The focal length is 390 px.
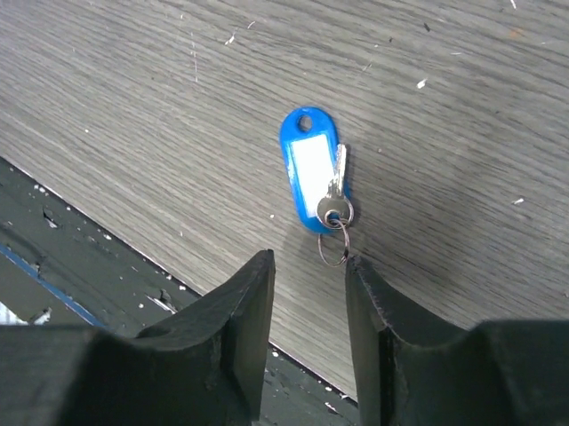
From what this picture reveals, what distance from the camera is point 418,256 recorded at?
0.137 meters

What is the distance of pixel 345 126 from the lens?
14.0cm

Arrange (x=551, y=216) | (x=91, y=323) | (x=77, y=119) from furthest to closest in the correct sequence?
(x=91, y=323), (x=77, y=119), (x=551, y=216)

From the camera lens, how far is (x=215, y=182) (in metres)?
0.175

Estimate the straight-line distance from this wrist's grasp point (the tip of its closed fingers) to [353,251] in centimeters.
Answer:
1.8

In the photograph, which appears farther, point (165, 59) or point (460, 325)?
point (165, 59)

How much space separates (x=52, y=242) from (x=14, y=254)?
4.1 cm

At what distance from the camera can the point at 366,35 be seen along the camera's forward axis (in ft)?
0.427

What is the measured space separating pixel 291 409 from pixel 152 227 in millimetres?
113

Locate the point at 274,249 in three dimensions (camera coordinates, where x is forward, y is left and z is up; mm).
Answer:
(167, 4, -16)

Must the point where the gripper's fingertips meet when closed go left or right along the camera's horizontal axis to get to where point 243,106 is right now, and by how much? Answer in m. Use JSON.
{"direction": "left", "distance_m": 0.026}

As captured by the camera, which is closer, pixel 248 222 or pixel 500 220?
pixel 500 220

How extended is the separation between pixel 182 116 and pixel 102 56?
2.16 inches

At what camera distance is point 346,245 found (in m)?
0.149

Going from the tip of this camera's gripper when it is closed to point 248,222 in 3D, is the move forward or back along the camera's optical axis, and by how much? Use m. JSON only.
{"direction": "forward", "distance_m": 0.022}

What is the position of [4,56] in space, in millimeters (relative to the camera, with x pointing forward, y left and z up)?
(228, 156, 88)

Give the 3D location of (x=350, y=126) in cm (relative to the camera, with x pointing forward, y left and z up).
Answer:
(13.9, -2.4, 3.2)

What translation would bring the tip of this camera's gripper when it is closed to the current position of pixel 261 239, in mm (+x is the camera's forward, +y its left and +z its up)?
(20, 19, 8)

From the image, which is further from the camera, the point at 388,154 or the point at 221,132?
the point at 221,132

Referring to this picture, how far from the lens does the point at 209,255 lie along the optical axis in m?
0.186

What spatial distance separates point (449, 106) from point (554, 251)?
5.8 cm

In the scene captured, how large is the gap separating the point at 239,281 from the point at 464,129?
8.6 centimetres

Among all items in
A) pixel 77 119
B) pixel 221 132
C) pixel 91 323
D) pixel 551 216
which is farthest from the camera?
pixel 91 323

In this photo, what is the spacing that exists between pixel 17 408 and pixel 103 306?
221 millimetres

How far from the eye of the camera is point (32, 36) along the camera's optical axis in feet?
0.698

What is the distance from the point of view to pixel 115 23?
0.601 ft

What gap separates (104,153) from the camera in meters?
0.206
